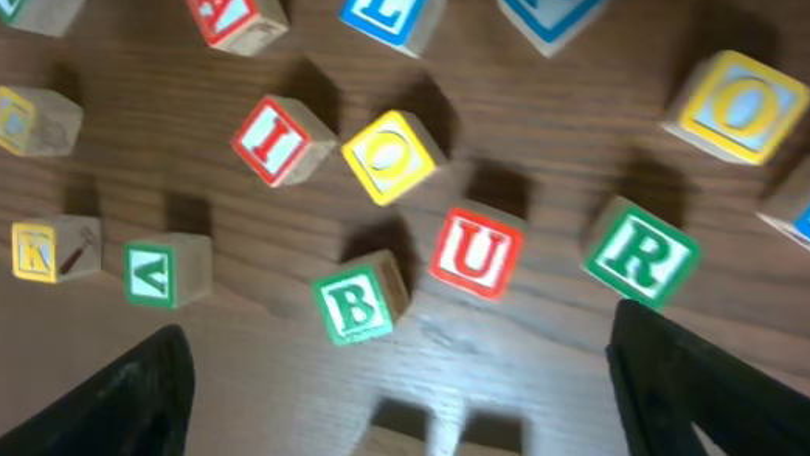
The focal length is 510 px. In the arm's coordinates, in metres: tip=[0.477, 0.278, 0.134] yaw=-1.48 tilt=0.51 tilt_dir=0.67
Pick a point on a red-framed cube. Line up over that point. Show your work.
Red-framed cube: pixel (481, 236)
Spot straight below the gripper: (467, 262)
Offset right in the picture: about 0.005 m
Offset up in the picture: about 0.011 m
Picture right, in the arm's axes = (cos(yaw), sin(yaw)) = (cos(-1.48), sin(-1.48)) = (0.091, -0.996)
Picture up, in the arm's axes = (-sin(yaw), cos(yaw)) = (0.996, 0.091)
Move = offset right * picture right + offset up * picture up = 0.005 * (0.091, -0.996) + 0.011 * (0.996, 0.091) = (0.011, -0.004) m
New position = tip + move = (0.477, 0.278) + (0.011, -0.004) = (0.488, 0.274) m
Distance to move = sqrt(0.011^2 + (-0.004)^2) = 0.012 m
Lined up before the move (within 0.02 m)? 0.012 < 0.02, so yes
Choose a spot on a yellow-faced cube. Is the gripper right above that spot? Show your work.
Yellow-faced cube: pixel (740, 106)
Spot straight below the gripper: (467, 262)
Offset right in the picture: about 0.092 m
Offset up in the picture: about 0.058 m
Picture right, in the arm's axes = (cos(yaw), sin(yaw)) = (cos(-1.48), sin(-1.48)) = (0.091, -0.996)
Picture up, in the arm's axes = (-sin(yaw), cos(yaw)) = (0.996, 0.091)
Move = offset right * picture right + offset up * picture up = 0.092 * (0.091, -0.996) + 0.058 * (0.996, 0.091) = (0.066, -0.086) m
New position = tip + move = (0.477, 0.278) + (0.066, -0.086) = (0.543, 0.192) m
Distance to move = sqrt(0.066^2 + (-0.086)^2) = 0.108 m
Lined up (within 0.02 m)? 0.108 >= 0.02, so no
